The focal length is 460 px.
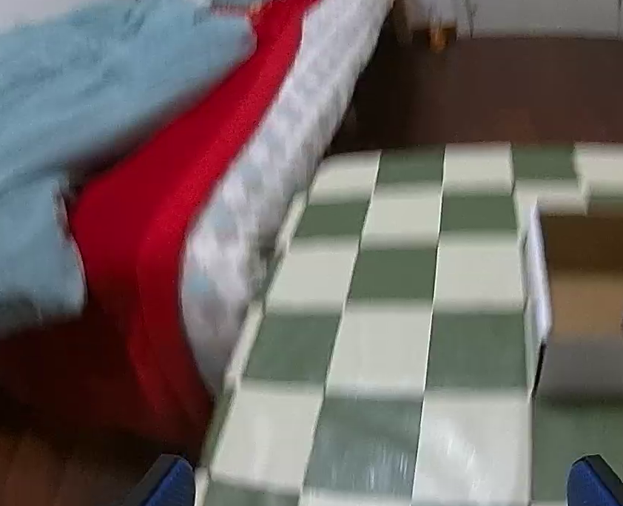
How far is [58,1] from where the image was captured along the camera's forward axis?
1.969 m

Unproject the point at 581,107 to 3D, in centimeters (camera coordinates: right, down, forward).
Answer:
(91.6, -55.3, 134.0)

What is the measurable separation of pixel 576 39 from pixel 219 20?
1.880 m

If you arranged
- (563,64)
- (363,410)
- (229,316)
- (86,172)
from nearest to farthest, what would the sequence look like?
(363,410), (229,316), (86,172), (563,64)

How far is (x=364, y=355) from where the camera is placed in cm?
34.3

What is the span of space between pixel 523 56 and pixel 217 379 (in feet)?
6.331

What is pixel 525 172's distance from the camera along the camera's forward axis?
44.7 cm

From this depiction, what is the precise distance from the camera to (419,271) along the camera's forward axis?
0.390m

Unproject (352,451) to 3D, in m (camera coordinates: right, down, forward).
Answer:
(0.026, 0.134, 0.287)

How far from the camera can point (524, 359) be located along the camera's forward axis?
11.62 inches

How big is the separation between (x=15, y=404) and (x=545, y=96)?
80.12 inches

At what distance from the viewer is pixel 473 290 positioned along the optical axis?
35.6 cm

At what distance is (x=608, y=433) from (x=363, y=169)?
390 mm

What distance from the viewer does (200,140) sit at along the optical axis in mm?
625

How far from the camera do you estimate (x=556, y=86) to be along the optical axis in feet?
4.889

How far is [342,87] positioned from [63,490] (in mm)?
1064

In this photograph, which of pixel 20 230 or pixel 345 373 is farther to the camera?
pixel 20 230

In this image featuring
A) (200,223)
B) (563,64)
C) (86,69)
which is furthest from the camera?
(563,64)

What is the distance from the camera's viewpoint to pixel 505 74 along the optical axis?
1643mm

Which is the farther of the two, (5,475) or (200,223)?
(5,475)

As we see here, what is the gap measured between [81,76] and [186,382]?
0.642 metres

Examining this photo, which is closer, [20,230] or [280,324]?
[280,324]

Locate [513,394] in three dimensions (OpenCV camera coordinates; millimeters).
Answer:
(138, 95, 279)
